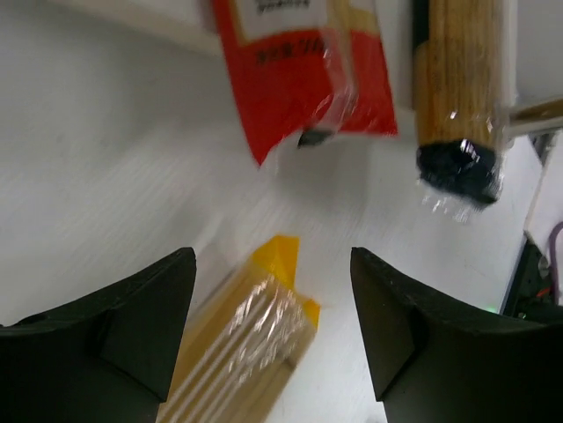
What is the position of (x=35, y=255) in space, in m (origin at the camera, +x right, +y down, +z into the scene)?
(-0.110, 0.017, 0.151)

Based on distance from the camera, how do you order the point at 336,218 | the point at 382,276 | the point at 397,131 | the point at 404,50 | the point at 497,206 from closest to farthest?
1. the point at 382,276
2. the point at 397,131
3. the point at 404,50
4. the point at 336,218
5. the point at 497,206

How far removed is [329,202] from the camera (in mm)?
249

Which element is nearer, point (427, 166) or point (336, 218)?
point (427, 166)

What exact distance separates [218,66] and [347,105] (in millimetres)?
102

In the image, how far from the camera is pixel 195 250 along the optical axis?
0.630 ft

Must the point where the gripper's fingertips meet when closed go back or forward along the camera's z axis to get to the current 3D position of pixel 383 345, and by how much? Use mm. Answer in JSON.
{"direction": "back", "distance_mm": 47}

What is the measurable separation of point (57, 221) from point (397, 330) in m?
0.151

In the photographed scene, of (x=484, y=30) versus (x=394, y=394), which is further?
(x=484, y=30)

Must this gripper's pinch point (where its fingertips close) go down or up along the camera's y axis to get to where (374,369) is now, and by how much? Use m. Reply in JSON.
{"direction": "down", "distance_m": 0.035}

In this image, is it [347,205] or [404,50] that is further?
[347,205]

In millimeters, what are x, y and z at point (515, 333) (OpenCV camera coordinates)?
(30, 15, 44)

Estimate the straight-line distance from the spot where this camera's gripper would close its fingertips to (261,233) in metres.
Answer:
0.068

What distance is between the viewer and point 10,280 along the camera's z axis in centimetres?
14.6

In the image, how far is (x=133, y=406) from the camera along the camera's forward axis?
92mm

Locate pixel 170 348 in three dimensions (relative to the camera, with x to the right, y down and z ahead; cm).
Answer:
(-4.0, 4.6, 12.0)

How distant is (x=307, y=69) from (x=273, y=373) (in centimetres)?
14.2

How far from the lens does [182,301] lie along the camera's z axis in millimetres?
134

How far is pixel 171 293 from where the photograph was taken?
12.1 cm

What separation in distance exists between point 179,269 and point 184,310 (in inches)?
0.73

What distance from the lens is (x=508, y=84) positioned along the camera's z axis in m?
0.260

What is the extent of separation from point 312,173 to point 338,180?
2.4 centimetres

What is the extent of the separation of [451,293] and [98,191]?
316 millimetres

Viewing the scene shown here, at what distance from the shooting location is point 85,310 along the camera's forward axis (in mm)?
80

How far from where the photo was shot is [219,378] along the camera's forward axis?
0.519ft

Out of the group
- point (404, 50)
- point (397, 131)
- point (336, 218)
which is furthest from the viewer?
point (336, 218)

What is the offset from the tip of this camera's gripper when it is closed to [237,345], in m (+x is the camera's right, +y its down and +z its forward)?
(-0.016, 0.045, 0.013)
